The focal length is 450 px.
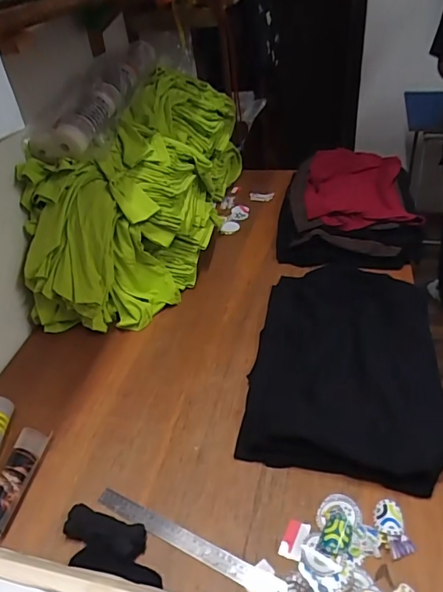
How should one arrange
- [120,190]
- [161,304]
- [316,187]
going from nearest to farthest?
[120,190], [161,304], [316,187]

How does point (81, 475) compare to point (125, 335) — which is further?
point (125, 335)

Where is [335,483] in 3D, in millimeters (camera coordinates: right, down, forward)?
(187, 307, 738)

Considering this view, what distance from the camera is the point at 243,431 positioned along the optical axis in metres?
0.771

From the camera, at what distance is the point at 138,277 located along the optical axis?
109.3 centimetres

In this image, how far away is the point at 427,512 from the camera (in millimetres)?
692

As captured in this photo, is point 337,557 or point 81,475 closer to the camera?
point 337,557

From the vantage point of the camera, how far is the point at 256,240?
4.080 ft

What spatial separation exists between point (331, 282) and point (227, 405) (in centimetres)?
36.3

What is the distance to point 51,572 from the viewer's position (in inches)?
20.34

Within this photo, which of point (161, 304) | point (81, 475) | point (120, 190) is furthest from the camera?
point (161, 304)

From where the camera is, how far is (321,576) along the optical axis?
0.634 meters

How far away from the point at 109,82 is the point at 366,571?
119.6cm

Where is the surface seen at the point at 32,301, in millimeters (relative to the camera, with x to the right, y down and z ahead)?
(-450, 13, 1075)

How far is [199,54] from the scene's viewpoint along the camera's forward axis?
1680 mm

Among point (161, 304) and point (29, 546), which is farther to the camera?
point (161, 304)

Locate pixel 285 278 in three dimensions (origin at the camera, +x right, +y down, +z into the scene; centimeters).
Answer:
(16.3, -4.5, 115.5)

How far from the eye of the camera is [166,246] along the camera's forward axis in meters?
1.093

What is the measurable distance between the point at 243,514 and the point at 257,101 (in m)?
1.973

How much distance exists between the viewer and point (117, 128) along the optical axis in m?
1.081

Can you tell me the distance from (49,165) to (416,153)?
1.665 m

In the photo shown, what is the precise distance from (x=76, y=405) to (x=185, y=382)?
233 millimetres

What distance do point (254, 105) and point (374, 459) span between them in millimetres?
1927
